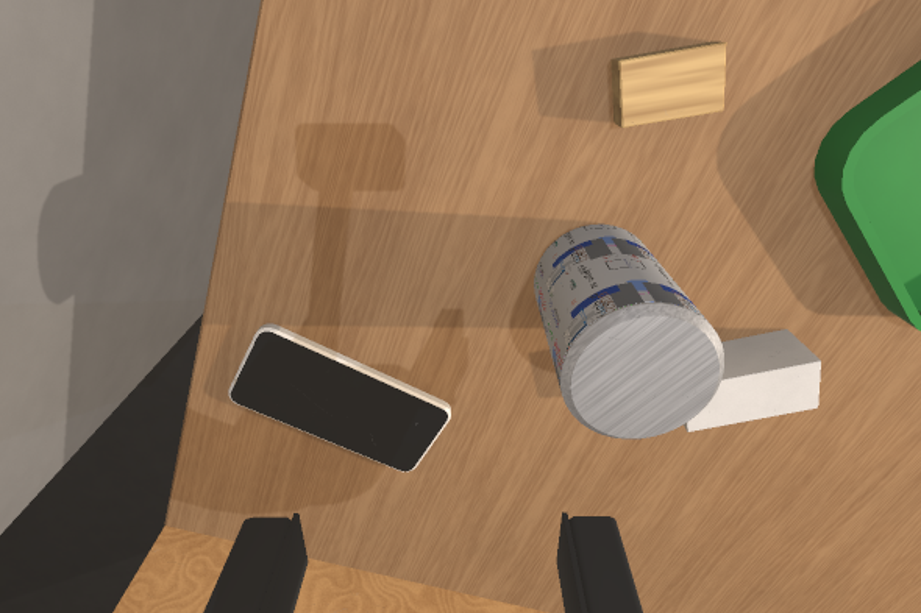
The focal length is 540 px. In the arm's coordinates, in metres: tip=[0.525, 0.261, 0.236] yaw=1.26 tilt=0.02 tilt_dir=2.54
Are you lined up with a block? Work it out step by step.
Block: pixel (668, 85)
Where the gripper would land: (451, 222)
Error right in the image: about 0.111 m
Error up in the image: about 0.079 m
Image right, in the arm's axes = (cos(yaw), sin(yaw)) = (cos(1.26), sin(1.26)) = (0.306, 0.952)
Image up, in the arm's axes = (-sin(yaw), cos(yaw)) = (-0.952, 0.306)
Move = error right * image right + error up * image up = 0.111 * (0.306, 0.952) + 0.079 * (-0.952, 0.306) = (-0.041, 0.130) m
Target = tip + move = (0.525, 0.261) + (-0.041, 0.130) = (0.484, 0.391) m
Distance to move = sqrt((-0.041)^2 + 0.130^2) = 0.136 m
Lined up (within 0.02 m)? 0.136 >= 0.02, so no
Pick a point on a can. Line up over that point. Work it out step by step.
Can: pixel (623, 336)
Where the gripper would land: (451, 222)
Error right in the image: about 0.075 m
Error up in the image: about -0.014 m
Image right, in the arm's axes = (cos(yaw), sin(yaw)) = (cos(1.26), sin(1.26)) = (0.306, 0.952)
Image up, in the arm's axes = (-sin(yaw), cos(yaw)) = (-0.952, 0.306)
Move = error right * image right + error up * image up = 0.075 * (0.306, 0.952) + (-0.014) * (-0.952, 0.306) = (0.036, 0.067) m
Target = tip + move = (0.525, 0.261) + (0.036, 0.067) = (0.561, 0.328) m
Distance to move = sqrt(0.036^2 + 0.067^2) = 0.076 m
Lined up to begin with (within 0.02 m)? 0.076 >= 0.02, so no
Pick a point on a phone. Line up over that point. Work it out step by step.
Phone: pixel (337, 398)
Where the gripper would land: (451, 222)
Error right in the image: about -0.078 m
Error up in the image: about -0.124 m
Image right, in the arm's axes = (cos(yaw), sin(yaw)) = (cos(1.26), sin(1.26)) = (0.306, 0.952)
Image up, in the arm's axes = (-sin(yaw), cos(yaw)) = (-0.952, 0.306)
Move = error right * image right + error up * image up = -0.078 * (0.306, 0.952) + (-0.124) * (-0.952, 0.306) = (0.094, -0.112) m
Target = tip + move = (0.525, 0.261) + (0.094, -0.112) = (0.619, 0.149) m
Distance to move = sqrt(0.094^2 + (-0.112)^2) = 0.146 m
Lined up to begin with (within 0.02 m)? 0.146 >= 0.02, so no
